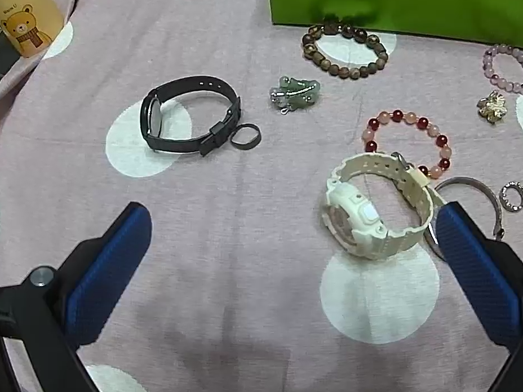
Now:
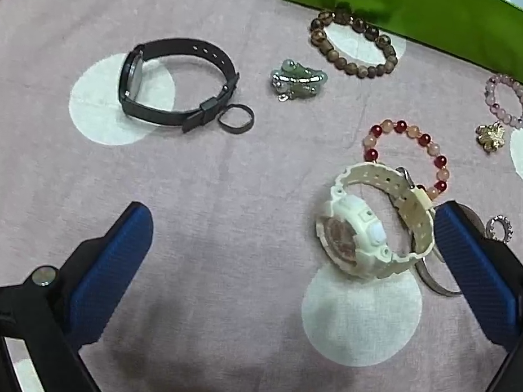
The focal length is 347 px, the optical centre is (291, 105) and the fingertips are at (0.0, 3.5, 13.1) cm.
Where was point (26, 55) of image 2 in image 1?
[64, 116]
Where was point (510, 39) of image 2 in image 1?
[504, 9]
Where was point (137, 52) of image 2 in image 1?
[152, 96]
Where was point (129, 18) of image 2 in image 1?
[145, 68]
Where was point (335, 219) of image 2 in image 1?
[334, 207]
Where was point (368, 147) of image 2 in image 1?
[367, 139]
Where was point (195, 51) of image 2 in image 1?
[202, 86]
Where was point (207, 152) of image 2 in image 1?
[225, 169]
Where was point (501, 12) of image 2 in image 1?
out of view
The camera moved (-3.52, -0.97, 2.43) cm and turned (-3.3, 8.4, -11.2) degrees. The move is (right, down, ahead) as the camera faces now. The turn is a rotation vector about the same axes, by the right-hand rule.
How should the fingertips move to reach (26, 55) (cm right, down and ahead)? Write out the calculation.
Match in image 1: (64, 116)
Lens distortion: too large to triangulate
Depth by eye ≈ 19.8 cm
Right of the camera ≈ -19.6 cm
Down from the camera ≈ -3.7 cm
Offset = (right, down, depth) - fingertips = (-19.6, -3.7, 19.8) - (0.0, 3.5, 13.1) = (-19.6, -7.2, 6.7) cm
Would closing now pinch that exact spot? no
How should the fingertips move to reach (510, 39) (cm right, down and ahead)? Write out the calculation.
Match in image 1: (504, 9)
Lens distortion: too large to triangulate
Depth by eye ≈ 24.7 cm
Right of the camera ≈ 18.5 cm
Down from the camera ≈ -5.6 cm
Offset = (right, down, depth) - fingertips = (18.5, -5.6, 24.7) - (0.0, 3.5, 13.1) = (18.5, -9.1, 11.6) cm
Would closing now pinch that exact spot? no
